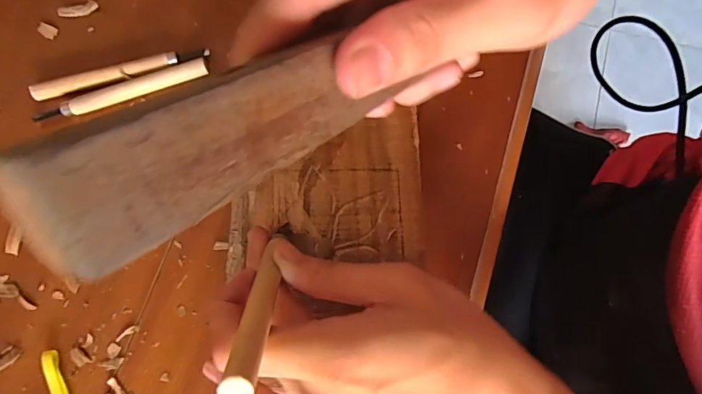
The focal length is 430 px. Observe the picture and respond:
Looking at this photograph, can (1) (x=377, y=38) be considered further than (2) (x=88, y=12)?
No

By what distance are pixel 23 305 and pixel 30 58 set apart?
18.6 cm

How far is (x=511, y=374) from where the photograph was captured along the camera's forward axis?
0.179 metres

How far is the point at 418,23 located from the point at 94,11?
324 mm

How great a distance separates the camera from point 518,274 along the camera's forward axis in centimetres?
37.0

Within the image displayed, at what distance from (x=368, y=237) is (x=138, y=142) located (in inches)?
6.86

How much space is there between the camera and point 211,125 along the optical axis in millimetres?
99

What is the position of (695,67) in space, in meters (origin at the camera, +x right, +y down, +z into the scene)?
(0.865, -0.325, 1.089)

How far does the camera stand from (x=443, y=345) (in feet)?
0.565

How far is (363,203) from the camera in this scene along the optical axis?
25.5 cm

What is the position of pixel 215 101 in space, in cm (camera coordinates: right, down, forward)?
(-3.1, -2.2, 9.9)

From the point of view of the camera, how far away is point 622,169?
0.393 metres

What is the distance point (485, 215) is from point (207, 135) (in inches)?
9.20

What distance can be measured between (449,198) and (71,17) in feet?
1.052

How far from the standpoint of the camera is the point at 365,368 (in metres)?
0.163

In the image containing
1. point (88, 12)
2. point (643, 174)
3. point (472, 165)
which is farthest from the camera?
point (643, 174)

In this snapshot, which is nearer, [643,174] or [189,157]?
[189,157]

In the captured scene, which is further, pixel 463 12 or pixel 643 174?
pixel 643 174

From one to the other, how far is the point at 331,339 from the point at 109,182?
107 millimetres

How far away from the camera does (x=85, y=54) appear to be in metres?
0.333

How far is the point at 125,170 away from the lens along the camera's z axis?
0.283 feet

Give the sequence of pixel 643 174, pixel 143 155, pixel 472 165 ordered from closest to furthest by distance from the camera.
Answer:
pixel 143 155, pixel 472 165, pixel 643 174

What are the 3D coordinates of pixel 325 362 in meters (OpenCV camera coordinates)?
(-0.009, 0.061, 0.161)
